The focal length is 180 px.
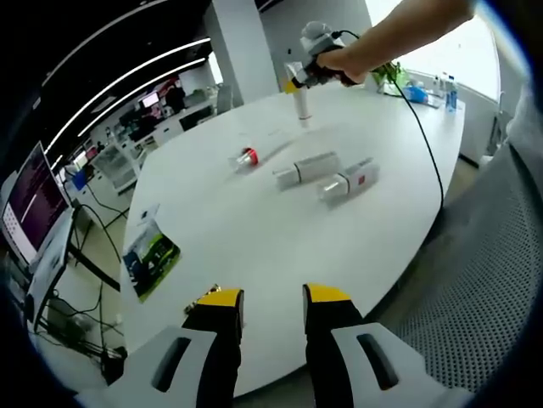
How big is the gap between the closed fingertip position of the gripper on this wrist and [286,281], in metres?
0.073

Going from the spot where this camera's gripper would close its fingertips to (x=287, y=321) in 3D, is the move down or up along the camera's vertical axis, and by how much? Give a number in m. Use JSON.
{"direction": "down", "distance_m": 0.067}

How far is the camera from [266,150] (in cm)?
42.9

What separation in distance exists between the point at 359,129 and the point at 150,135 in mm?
2369

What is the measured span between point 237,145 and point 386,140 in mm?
409

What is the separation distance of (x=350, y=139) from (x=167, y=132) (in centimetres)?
226.5

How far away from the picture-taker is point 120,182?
1.374m

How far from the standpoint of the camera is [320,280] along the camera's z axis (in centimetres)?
17.9

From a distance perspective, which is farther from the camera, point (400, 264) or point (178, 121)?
point (178, 121)

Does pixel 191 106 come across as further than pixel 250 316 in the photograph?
Yes

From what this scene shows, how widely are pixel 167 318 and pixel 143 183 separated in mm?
532

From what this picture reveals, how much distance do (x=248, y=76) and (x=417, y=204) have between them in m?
3.017

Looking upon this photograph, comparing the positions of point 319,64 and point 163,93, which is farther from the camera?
point 163,93

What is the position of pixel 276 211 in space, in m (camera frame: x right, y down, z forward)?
(0.002, 0.011, 0.271)

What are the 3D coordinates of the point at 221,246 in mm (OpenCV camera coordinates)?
(-75, 61, 243)

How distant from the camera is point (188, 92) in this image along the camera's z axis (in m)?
4.059

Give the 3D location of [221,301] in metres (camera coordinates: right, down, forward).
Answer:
(-0.029, 0.053, 0.085)

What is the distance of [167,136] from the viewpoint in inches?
73.97

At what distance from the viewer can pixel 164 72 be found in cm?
337.6

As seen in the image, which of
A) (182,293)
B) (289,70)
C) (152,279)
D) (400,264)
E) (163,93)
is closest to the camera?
(400,264)

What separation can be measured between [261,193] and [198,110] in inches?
95.60

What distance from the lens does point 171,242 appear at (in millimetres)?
259

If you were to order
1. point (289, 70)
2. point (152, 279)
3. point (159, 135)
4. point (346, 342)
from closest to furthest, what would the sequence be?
point (346, 342) → point (152, 279) → point (289, 70) → point (159, 135)

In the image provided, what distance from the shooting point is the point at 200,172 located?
1.423 ft

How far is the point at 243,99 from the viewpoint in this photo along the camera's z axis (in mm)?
2522

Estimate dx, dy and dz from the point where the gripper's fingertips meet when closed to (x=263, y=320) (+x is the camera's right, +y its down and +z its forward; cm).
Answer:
(-0.9, 7.0, 3.4)

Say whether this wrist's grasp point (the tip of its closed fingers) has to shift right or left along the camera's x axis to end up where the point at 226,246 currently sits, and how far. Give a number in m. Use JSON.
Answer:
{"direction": "left", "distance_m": 0.065}
